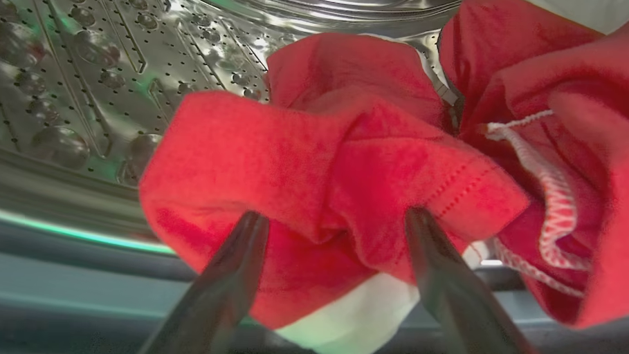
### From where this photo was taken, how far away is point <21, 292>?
9.9cm

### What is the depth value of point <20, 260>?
10.3cm

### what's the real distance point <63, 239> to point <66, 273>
1.1cm

